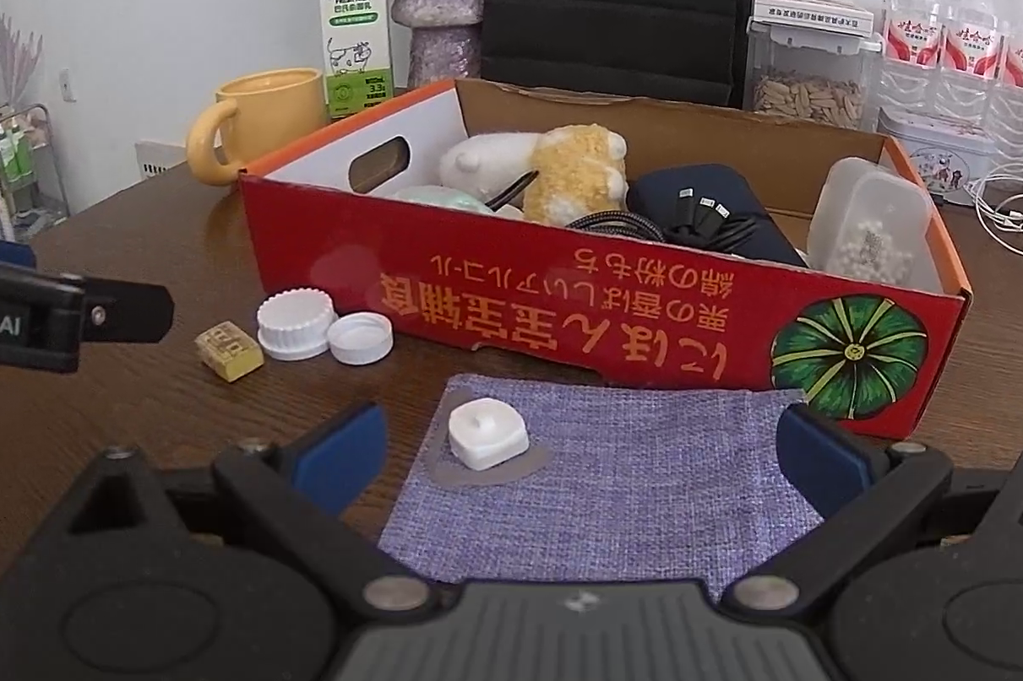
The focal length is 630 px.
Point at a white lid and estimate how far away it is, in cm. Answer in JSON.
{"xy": [487, 430], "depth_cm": 21.7}
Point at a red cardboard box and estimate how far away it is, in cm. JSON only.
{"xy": [636, 312], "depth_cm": 23.7}
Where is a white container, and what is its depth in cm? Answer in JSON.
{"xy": [951, 152], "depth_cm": 46.6}
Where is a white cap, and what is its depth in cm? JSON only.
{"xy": [294, 320], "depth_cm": 26.6}
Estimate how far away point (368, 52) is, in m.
0.614
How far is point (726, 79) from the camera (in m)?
0.535
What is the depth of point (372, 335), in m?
0.269
